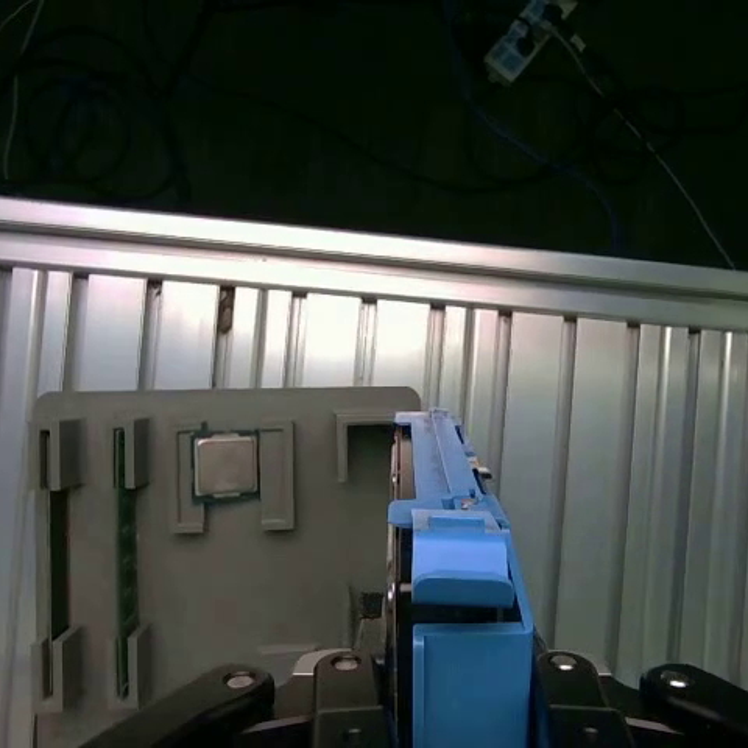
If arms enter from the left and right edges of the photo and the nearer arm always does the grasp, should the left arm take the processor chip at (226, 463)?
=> Yes.
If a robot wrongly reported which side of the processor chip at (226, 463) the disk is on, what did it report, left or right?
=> Left.
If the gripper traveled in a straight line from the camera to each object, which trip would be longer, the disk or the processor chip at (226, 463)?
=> The processor chip.
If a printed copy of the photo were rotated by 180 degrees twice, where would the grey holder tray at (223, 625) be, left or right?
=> Left.
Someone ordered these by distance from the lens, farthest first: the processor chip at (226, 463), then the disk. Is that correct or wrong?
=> Correct.
